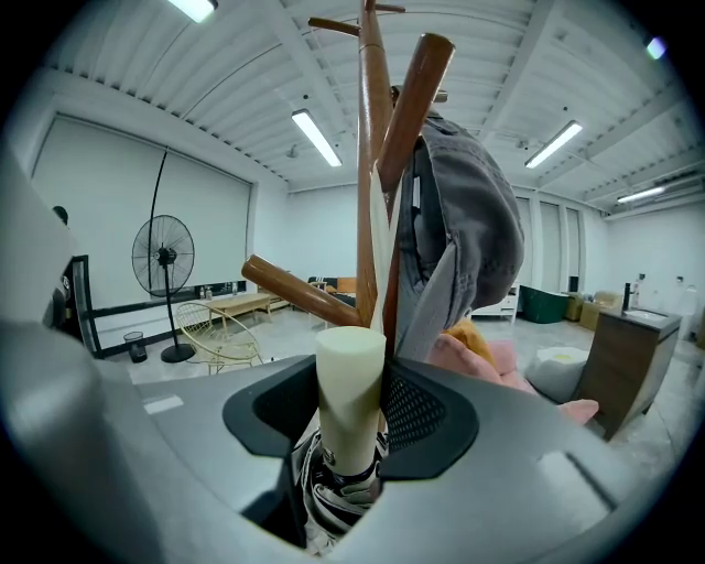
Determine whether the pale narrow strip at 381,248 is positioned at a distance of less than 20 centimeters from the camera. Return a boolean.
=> True
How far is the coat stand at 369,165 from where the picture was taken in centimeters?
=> 10.5 centimeters
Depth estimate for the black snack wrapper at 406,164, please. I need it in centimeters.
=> Not found
